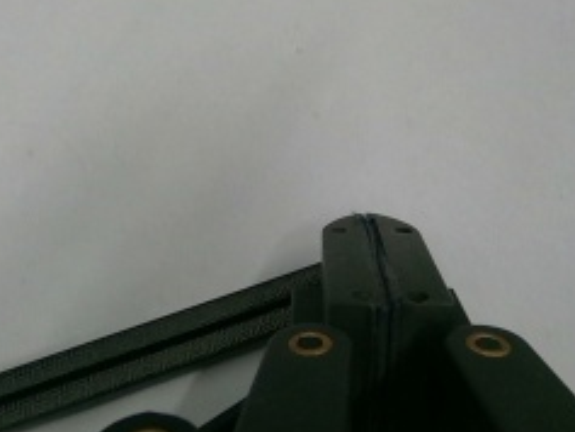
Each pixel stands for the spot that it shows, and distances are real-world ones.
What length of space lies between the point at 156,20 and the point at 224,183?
54mm

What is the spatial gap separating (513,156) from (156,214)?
0.302 feet

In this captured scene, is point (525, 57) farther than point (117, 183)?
Yes

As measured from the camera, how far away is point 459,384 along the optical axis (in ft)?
0.21

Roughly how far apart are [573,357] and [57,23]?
0.15 m

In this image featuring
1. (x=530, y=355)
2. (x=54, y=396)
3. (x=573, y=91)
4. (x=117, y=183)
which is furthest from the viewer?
(x=573, y=91)

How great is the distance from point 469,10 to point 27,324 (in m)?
0.14

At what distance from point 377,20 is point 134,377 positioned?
0.377 feet

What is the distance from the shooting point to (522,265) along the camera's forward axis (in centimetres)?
12.3

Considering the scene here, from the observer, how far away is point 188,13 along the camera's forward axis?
0.486ft

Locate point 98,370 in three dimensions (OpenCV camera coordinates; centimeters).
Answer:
(-3.8, 3.1, 10.8)

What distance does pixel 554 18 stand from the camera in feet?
0.52

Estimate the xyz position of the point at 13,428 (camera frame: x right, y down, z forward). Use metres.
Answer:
(-0.053, 0.041, 0.103)

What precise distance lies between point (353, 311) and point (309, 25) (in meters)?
0.10

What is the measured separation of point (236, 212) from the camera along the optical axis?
125mm

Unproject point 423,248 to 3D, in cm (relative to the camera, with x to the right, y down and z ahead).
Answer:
(2.3, 0.6, 8.7)

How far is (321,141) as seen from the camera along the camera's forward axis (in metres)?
0.13

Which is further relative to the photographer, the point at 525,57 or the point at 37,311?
the point at 525,57

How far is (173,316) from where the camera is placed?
0.372 ft

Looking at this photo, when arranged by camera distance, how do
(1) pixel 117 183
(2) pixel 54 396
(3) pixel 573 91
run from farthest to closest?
(3) pixel 573 91
(1) pixel 117 183
(2) pixel 54 396

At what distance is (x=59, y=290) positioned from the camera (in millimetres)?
115

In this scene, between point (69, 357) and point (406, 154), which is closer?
point (69, 357)

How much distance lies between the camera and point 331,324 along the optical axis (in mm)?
75
